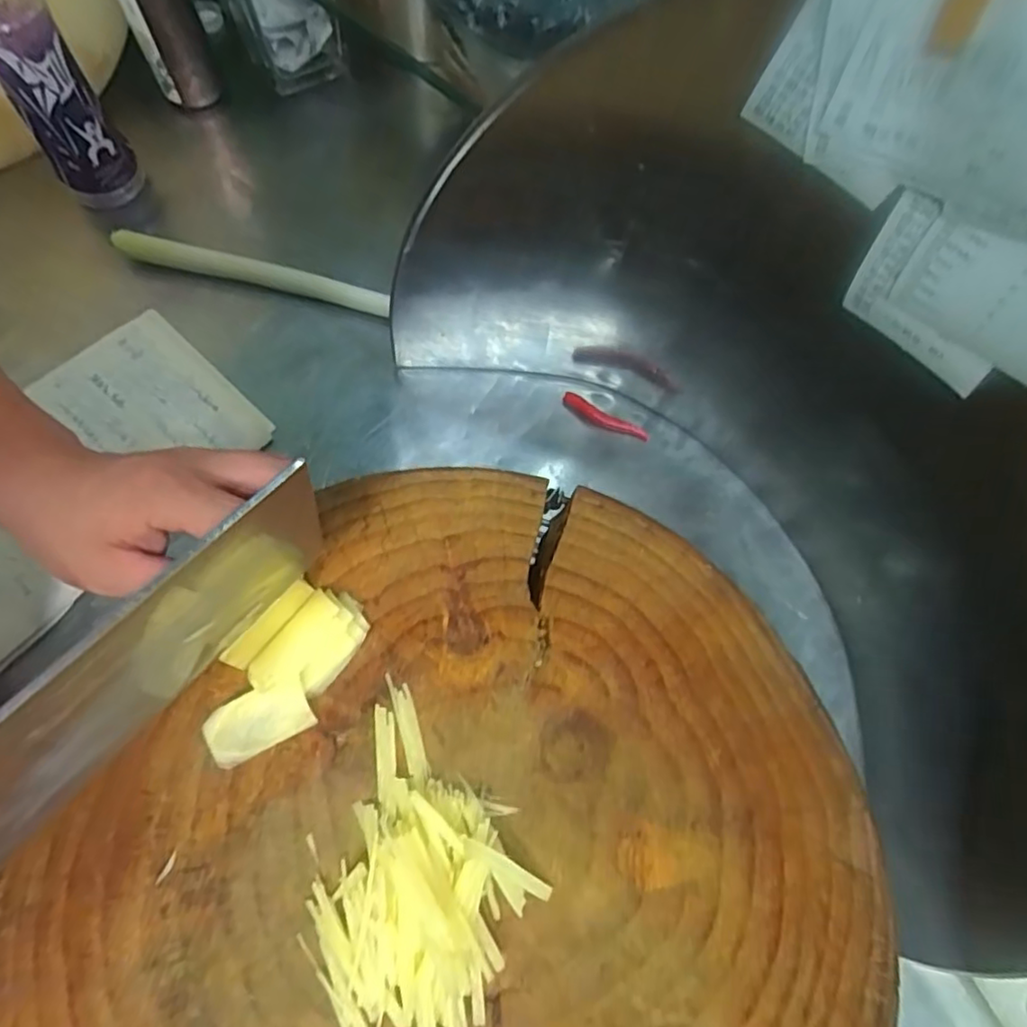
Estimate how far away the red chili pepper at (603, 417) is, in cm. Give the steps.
Endpoints: (562, 396), (647, 440)
Actual size ≈ 8.1 cm
Apparent size = √((647 - 562)² + (440 - 396)²) = 96 px
Focal length ≈ 620 px
Depth = focal length · actual size / apparent size = 620 · 8.1 / 96 = 52.3 cm
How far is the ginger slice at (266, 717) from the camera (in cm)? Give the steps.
Endpoints: (206, 746), (306, 695)
Actual size ≈ 5.5 cm
Apparent size = √((306 - 206)² + (746 - 695)²) = 112 px
Depth = focal length · actual size / apparent size = 620 · 5.5 / 112 = 30.4 cm
